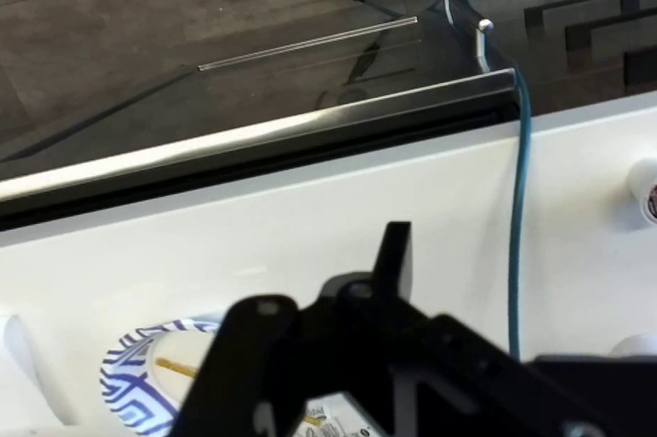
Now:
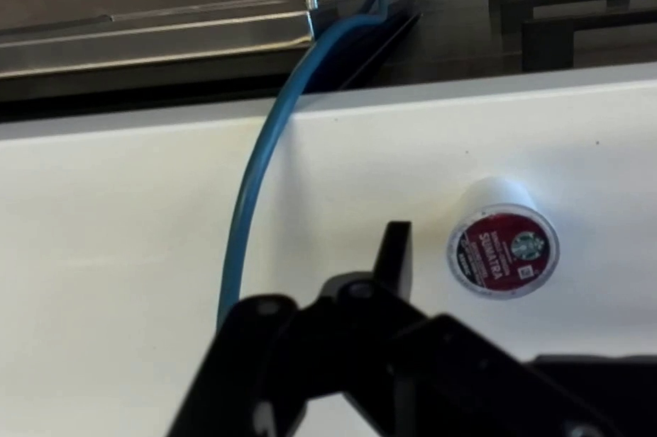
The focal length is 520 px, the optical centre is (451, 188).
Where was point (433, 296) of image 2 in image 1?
[608, 236]
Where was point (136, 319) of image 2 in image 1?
[418, 277]
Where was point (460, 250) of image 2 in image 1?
[650, 200]
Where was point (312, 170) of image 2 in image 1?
[540, 166]
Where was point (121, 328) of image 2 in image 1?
hidden
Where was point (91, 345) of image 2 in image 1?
hidden
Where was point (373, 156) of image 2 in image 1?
[577, 153]
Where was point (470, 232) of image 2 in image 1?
[656, 188]
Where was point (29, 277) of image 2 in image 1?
[353, 257]
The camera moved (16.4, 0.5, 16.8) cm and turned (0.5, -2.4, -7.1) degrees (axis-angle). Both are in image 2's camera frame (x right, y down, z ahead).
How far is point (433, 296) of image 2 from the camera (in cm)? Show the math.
Match in image 1: (608, 236)
Lens distortion: small
With the camera's turn undone = (608, 236) rotated by (-0.5, 2.4, 7.1) degrees = (625, 262)
Parallax in x = 625 - 433 = 192 px
Pixels from centre = 625 - 451 = 174 px
Depth = (focal length * move right - pixels from centre * move ahead) / parallax = (520 * 16.4 - 174 * 16.8) / 192 = (8528 - 2923.2) / 192 = 5604.8 / 192 = 29.2 cm
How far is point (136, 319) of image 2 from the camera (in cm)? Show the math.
Match in image 1: (418, 277)
Lens distortion: small
With the camera's turn undone = (418, 277) rotated by (-0.5, 2.4, 7.1) degrees = (429, 278)
Parallax in x = 429 - 136 = 293 px
Pixels from centre = 429 - 451 = -22 px
Depth = (focal length * move right - pixels from centre * move ahead) / parallax = (520 * 16.4 - (-22) * 16.8) / 293 = (8528 - (-369.6)) / 293 = 8897.6 / 293 = 30.4 cm
